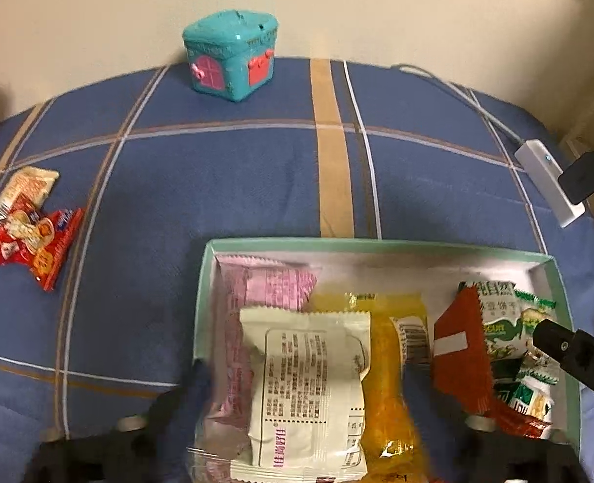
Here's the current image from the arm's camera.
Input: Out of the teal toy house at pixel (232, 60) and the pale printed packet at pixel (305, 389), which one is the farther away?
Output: teal toy house
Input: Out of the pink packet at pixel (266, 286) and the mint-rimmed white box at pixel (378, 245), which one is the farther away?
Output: mint-rimmed white box
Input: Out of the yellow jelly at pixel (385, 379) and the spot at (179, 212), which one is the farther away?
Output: spot at (179, 212)
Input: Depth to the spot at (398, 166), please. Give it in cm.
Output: 25.7
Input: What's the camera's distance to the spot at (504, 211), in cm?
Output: 25.2
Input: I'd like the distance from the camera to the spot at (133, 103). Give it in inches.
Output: 11.3
